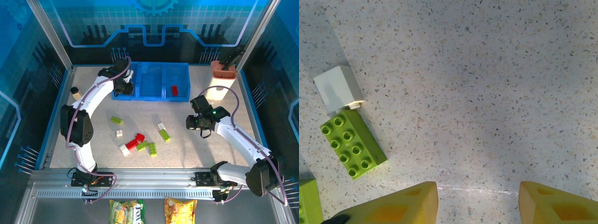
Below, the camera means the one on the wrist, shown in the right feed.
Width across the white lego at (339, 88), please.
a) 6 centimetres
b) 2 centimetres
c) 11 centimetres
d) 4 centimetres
d
